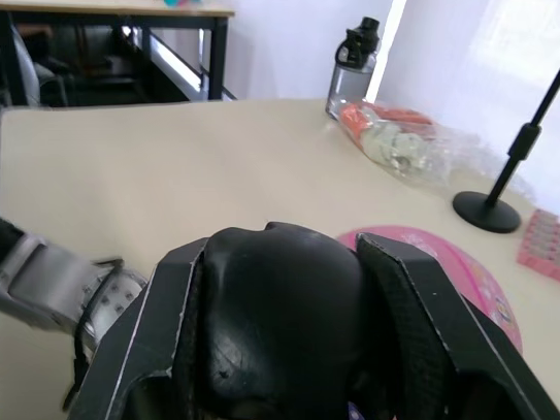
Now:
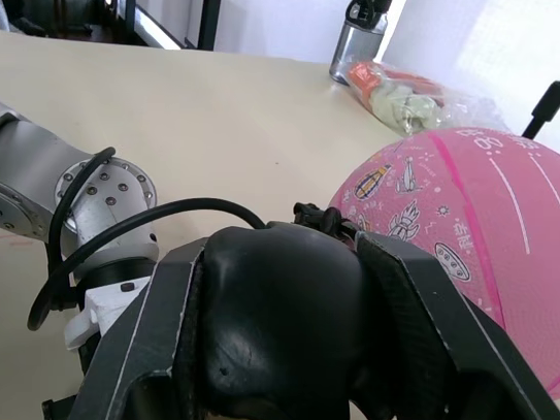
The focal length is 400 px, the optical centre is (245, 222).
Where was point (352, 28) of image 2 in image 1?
[342, 70]
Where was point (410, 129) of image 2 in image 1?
[399, 167]
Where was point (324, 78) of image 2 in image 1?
[320, 116]
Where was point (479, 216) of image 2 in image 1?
hidden
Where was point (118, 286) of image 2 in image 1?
hidden
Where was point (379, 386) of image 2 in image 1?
on the gripper
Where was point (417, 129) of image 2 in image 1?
[405, 167]
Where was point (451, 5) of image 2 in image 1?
[438, 37]
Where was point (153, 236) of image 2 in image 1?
hidden
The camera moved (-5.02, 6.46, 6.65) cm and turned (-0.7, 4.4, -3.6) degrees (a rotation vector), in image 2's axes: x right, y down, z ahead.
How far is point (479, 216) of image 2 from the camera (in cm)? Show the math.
Match in image 1: hidden, so can't triangulate
Depth by eye ~ 19.2 cm
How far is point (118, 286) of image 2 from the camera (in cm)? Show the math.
Match in image 1: hidden, so can't triangulate
Depth by eye ~ 19.0 cm
